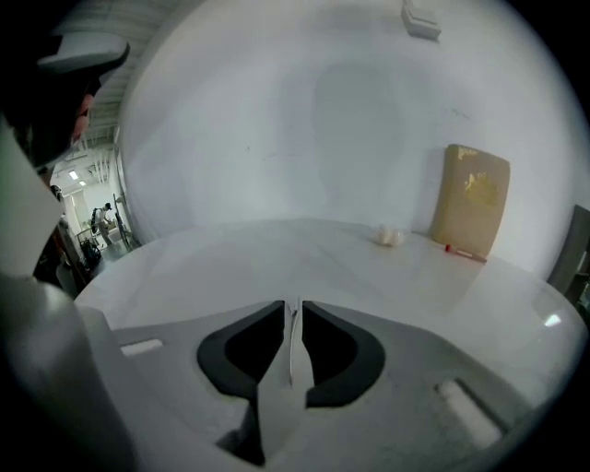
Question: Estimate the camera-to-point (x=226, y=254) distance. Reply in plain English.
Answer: Depth: 25.8 centimeters.

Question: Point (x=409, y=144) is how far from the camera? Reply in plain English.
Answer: Estimated at 22.2 centimeters.

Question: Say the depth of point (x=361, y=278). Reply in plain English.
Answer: Close to 18.1 centimeters.

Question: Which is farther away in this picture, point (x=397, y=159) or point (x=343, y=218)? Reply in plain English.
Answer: Point (x=343, y=218) is the more distant one.

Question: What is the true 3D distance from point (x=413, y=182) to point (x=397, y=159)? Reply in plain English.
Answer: Around 6.6 centimeters.

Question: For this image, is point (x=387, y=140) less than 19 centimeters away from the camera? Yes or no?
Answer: No

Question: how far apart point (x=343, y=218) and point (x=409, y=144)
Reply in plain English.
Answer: Somewhere around 23.9 centimeters.

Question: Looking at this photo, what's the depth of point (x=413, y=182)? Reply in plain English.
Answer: The depth is 25.3 centimeters.

